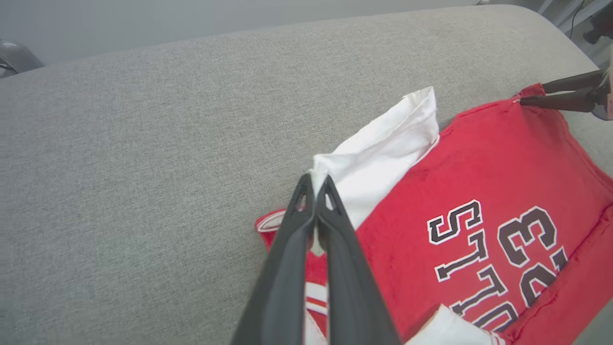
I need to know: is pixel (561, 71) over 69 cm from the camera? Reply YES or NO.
NO

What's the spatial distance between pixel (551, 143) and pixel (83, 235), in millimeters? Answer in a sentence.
The direct distance between pixel (551, 143) and pixel (83, 235) works out to 502 mm.

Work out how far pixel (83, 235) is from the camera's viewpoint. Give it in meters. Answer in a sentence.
From the viewpoint of this photo, pixel (83, 235) is 0.170 m away.

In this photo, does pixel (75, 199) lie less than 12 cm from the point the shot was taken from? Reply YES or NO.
NO

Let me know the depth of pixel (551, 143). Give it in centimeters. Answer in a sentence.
Along the camera's viewing axis, pixel (551, 143) is 28.4 cm out.

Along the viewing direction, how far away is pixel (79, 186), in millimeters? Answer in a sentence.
Measured from the camera, pixel (79, 186) is 184 mm away.

